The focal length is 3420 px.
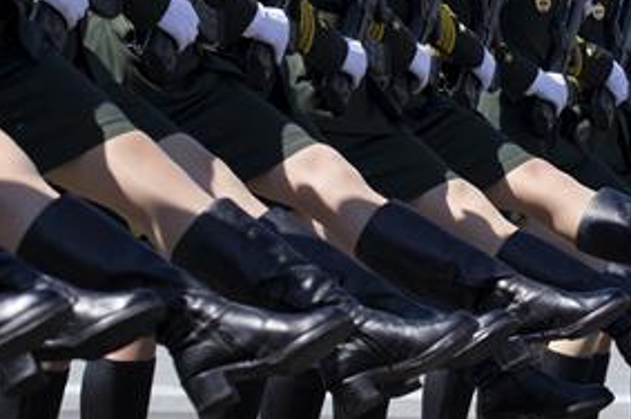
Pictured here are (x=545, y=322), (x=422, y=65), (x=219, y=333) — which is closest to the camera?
(x=219, y=333)

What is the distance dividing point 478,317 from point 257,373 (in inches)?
32.1

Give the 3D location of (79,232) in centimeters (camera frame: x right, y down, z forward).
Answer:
(-49, 5, 709)

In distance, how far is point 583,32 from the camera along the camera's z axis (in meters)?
12.2

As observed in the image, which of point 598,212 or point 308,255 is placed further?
point 598,212

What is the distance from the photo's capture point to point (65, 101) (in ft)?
25.4

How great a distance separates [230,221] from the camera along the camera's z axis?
25.0ft

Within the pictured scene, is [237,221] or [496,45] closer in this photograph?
[237,221]

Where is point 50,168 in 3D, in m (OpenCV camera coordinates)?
(-0.60, -0.09, 7.75)

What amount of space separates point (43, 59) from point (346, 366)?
98 cm

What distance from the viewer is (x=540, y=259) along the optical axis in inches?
360

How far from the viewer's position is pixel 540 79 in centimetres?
1144

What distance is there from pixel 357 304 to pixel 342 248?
1.18 metres

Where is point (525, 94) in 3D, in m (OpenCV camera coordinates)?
(0.70, -0.39, 11.50)

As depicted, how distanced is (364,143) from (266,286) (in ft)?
7.80

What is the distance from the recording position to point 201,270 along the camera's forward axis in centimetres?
761

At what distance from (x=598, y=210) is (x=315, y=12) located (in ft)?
3.33

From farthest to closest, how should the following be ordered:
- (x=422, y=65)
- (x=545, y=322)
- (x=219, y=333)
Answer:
(x=422, y=65) > (x=545, y=322) > (x=219, y=333)

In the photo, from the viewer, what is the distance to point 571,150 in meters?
11.6

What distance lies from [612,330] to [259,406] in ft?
3.30

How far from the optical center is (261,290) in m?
7.51

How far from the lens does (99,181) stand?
25.4 ft

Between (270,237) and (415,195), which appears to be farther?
(415,195)
